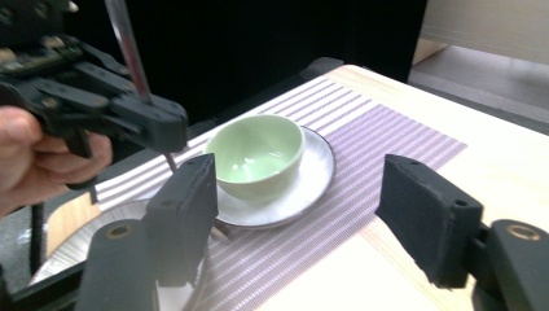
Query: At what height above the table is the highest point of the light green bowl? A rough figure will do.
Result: Approximately 7 centimetres
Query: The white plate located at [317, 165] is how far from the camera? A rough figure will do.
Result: Approximately 36 centimetres
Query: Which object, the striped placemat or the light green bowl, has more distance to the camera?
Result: The light green bowl
